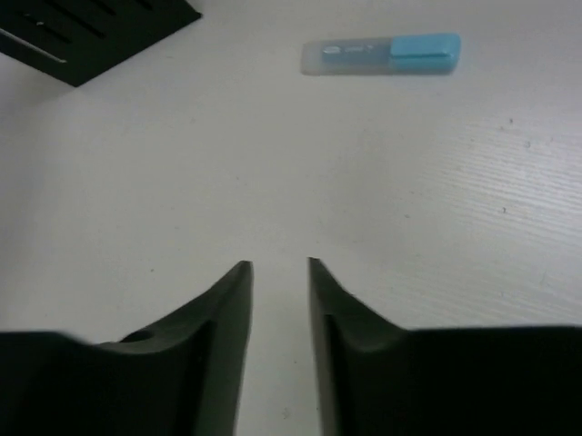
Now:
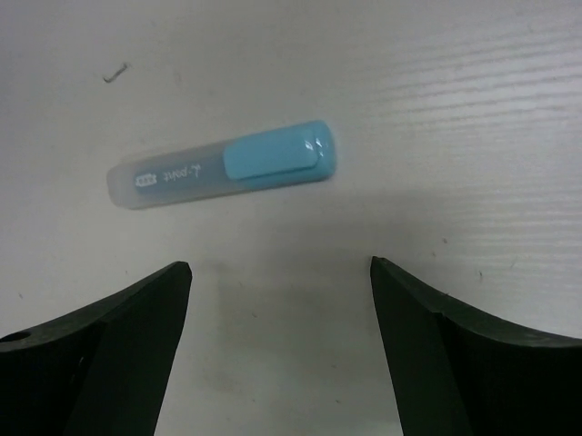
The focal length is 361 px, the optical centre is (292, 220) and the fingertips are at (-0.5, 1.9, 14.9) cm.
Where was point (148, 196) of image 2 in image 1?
[327, 63]
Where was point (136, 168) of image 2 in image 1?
[326, 44]
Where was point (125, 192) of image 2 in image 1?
[313, 57]
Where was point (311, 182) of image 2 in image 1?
[437, 73]
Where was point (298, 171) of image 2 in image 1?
[436, 57]
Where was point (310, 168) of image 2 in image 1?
[444, 56]
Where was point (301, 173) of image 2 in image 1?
[437, 59]
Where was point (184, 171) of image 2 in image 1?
[361, 47]
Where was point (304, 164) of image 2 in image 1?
[442, 51]
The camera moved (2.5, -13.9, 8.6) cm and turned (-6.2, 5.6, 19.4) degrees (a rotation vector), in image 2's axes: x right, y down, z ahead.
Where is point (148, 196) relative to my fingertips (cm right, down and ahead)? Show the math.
Match in image 1: (327, 63)
Lens distortion: small
Without the rotation = (327, 63) rotated by (6.2, -5.6, -19.4) degrees = (229, 17)
Shift in y = 17 - 196 = -179 px
Pixels from centre = 17 - 220 = -203 px
Depth = (focal length × move down - pixels from centre × move ahead) / shift = (361 × (-13.9) - (-203) × 8.6) / (-179) = (-5017.9 - (-1745.8)) / (-179) = -3272.1 / (-179) = 18.3 cm
Right of the camera = (x - centre x) × depth / focal length = (148 - 292) × 18.3 / 361 = -7.3 cm
Down from the camera = (y - centre y) × depth / focal length = (196 - 220) × 18.3 / 361 = -1.2 cm
Offset = (right, down, depth) - fingertips = (-7.3, -1.2, 18.3) - (-0.5, 1.9, 14.9) = (-6.8, -3.1, 3.4) cm
Between the fingers? no
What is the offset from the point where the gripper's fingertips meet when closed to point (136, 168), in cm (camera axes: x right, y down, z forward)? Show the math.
Match in image 1: (326, 44)
Lens distortion: small
Without the rotation = (326, 44) rotated by (6.2, -5.6, -19.4) degrees = (221, -3)
Shift in y = -3 - 168 = -171 px
Pixels from centre = -3 - 220 = -223 px
Depth = (focal length × move down - pixels from centre × move ahead) / shift = (361 × (-13.9) - (-223) × 8.6) / (-171) = (-5017.9 - (-1917.8)) / (-171) = -3100.1 / (-171) = 18.1 cm
Right of the camera = (x - centre x) × depth / focal length = (136 - 292) × 18.1 / 361 = -7.8 cm
Down from the camera = (y - centre y) × depth / focal length = (168 - 220) × 18.1 / 361 = -2.6 cm
Offset = (right, down, depth) - fingertips = (-7.8, -2.6, 18.1) - (-0.5, 1.9, 14.9) = (-7.3, -4.5, 3.2) cm
Between the fingers? no
